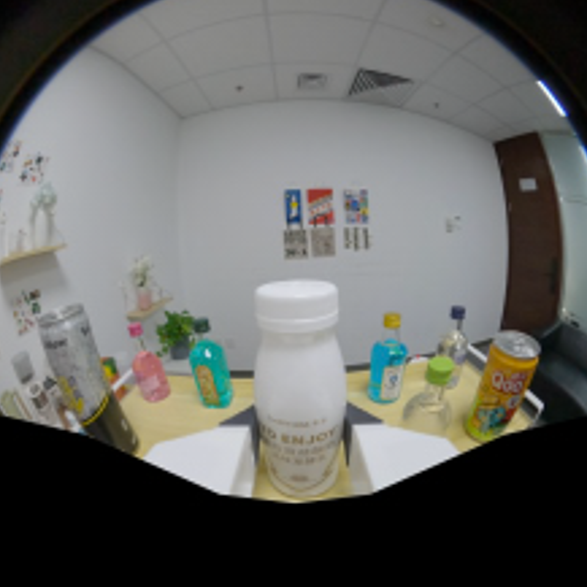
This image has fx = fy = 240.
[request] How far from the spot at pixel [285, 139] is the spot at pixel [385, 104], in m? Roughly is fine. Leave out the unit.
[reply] 1.1
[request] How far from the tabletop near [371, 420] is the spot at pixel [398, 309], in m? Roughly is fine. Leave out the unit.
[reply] 2.1
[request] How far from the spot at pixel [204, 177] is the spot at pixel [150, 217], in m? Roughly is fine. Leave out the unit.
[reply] 0.6
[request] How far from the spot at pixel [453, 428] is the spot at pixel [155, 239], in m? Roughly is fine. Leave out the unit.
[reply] 1.9
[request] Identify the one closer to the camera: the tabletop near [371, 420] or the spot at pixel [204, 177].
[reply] tabletop near [371, 420]
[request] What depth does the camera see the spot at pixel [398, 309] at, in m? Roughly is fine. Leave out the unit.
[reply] 2.0
